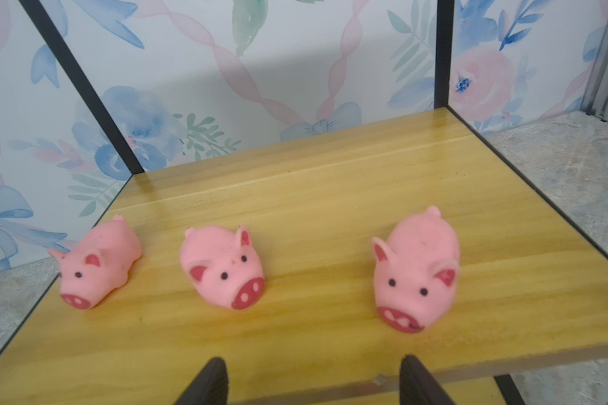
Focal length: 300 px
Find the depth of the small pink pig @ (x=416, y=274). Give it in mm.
109
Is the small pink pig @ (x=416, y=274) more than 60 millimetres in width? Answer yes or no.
no
